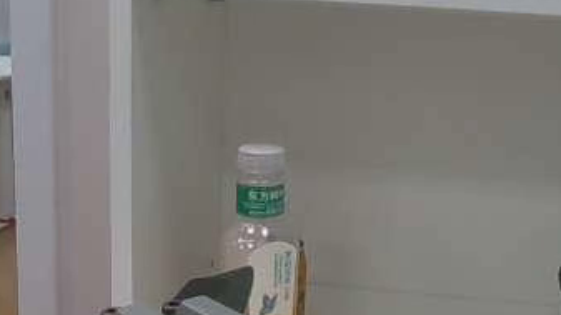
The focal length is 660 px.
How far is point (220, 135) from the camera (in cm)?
72.7
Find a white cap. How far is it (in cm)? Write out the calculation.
Location: (258, 160)
Edge pixels: (237, 160), (285, 160)
Size in the image = 285 - 237 = 48 px
True size: about 3.9 cm
Depth = focal length * true size / size in the image = 660 * 3.9 / 48 = 53.6 cm
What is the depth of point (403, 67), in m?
0.71
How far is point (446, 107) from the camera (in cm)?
71.0
